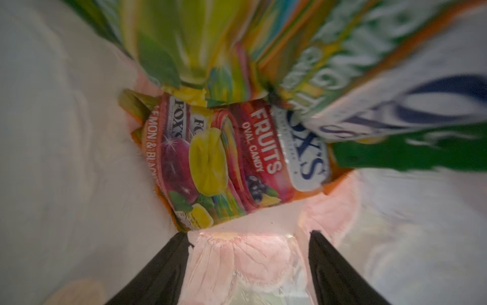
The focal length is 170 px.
If the red pouch seen at (x=237, y=158) and the blurred green pouch seen at (x=329, y=60) traded places, would the blurred green pouch seen at (x=329, y=60) then be on the left or right of the red pouch seen at (x=237, y=158) in the photo? Return JSON.
Answer:
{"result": "left"}
If the blurred green pouch seen at (x=329, y=60) is pushed straight away from the red pouch seen at (x=237, y=158), which way does the blurred green pouch seen at (x=329, y=60) slide in the image, right or left? Return JSON.
Answer:
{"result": "right"}
